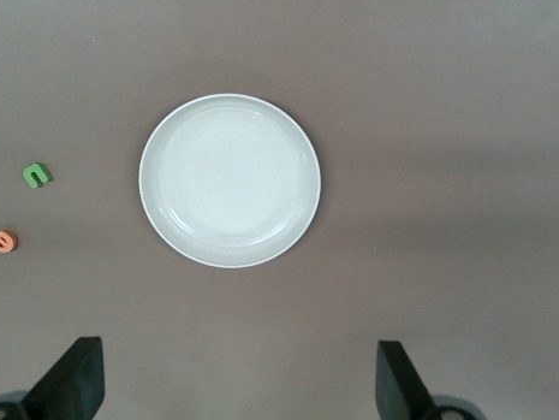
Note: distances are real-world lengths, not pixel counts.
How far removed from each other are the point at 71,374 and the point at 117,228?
44.5cm

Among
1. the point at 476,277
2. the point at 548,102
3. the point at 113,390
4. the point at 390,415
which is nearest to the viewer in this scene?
the point at 390,415

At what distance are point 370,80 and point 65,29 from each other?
32.8 cm

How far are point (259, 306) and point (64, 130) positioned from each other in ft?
1.013

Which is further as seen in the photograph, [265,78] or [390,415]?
[265,78]

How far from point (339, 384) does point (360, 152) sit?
0.315m

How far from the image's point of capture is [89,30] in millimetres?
474

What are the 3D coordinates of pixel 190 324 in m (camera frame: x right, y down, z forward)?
(-0.113, 0.144, 0.597)

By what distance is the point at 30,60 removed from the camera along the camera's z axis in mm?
484

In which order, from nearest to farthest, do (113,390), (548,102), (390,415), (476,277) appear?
(390,415) < (548,102) < (476,277) < (113,390)

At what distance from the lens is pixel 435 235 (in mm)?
558

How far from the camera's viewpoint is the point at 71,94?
0.497 m

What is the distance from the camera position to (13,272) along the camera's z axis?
569mm

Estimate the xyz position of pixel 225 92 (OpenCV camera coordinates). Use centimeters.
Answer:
(-5.9, -12.8, 49.8)

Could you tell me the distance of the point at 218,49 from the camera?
48.3 centimetres

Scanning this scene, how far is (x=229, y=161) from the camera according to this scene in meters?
0.520

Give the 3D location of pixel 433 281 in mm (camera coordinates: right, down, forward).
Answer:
(189, 87, 579)

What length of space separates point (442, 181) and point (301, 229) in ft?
0.565

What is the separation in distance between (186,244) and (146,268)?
0.069 meters

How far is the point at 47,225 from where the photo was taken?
0.549m

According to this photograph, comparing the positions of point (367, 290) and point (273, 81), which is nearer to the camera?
point (273, 81)

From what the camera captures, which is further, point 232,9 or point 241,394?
point 241,394

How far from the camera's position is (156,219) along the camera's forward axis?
527 millimetres
